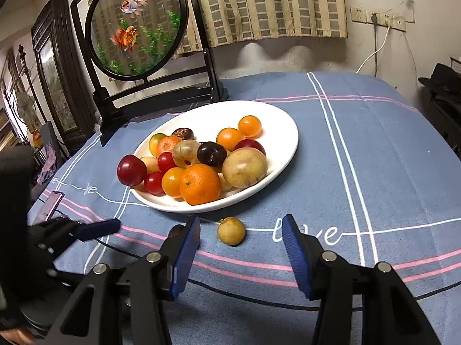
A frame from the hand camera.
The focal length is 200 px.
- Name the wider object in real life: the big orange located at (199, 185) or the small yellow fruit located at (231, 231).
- The big orange
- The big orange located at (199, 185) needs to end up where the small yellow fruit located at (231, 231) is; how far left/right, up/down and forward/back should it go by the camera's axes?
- Right 1.2 in; down 1.6 in; back 0.3 in
